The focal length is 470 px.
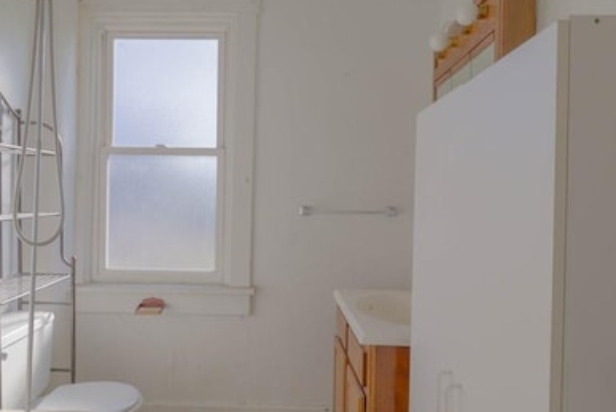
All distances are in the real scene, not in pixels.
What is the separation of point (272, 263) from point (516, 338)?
66.7 inches

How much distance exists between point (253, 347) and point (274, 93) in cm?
133

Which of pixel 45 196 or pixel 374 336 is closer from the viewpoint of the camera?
pixel 374 336

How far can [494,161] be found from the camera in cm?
91

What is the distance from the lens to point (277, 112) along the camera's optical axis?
243 cm

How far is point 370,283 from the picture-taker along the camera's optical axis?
246 centimetres

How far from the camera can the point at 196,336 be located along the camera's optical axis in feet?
7.94

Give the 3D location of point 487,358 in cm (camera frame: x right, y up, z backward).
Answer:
(33, -29, -93)

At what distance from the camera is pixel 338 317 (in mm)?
2250

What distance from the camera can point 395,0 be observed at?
2.45 m

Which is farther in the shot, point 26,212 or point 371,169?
point 371,169

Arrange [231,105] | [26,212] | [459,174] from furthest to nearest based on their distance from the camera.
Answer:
[231,105] → [26,212] → [459,174]

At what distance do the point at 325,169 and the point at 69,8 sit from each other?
61.5 inches

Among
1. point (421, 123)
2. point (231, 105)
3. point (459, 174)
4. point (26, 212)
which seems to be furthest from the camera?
point (231, 105)

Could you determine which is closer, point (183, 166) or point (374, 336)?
point (374, 336)

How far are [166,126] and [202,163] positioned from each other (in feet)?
0.93

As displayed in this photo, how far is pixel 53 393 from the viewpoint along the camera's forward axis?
1.79 m

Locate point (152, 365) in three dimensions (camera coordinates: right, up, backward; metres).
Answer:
(-0.83, -0.84, -2.41)

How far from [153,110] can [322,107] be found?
2.97 ft

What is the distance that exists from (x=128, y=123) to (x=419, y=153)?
5.63 ft

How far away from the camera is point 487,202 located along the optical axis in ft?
3.07

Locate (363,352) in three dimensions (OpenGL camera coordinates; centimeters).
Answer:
(18, -50, -163)

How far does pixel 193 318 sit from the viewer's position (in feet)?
7.92
